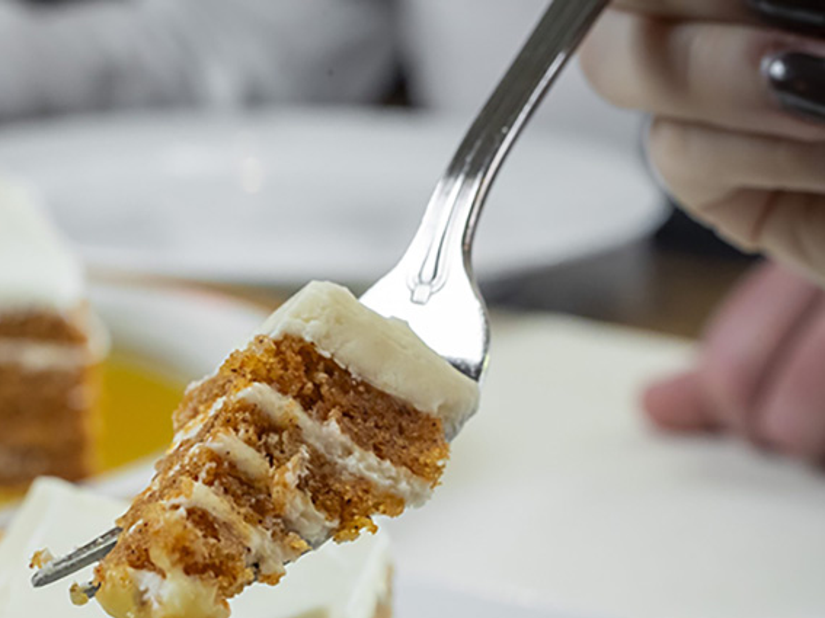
Is the white plate at (307, 191) at a shallower depth than the layered carrot cake at (281, 463)? -> no
Going by depth from the camera, is the spot at (814, 37) the nearer one relative to the spot at (453, 530)? -> yes
Give the depth of the spot at (5, 246) relative to the camera. Report lengths in mm. -> 556 millimeters or so.
